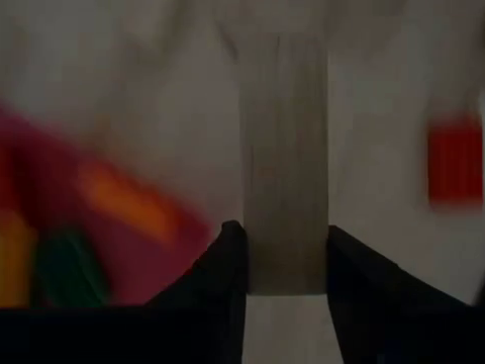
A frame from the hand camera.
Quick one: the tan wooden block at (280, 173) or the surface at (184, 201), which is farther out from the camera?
surface at (184, 201)
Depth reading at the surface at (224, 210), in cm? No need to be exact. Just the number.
26
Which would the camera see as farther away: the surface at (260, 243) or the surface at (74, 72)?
surface at (74, 72)
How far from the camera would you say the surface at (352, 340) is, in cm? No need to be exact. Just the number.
8
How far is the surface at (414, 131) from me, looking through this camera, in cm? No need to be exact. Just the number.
25
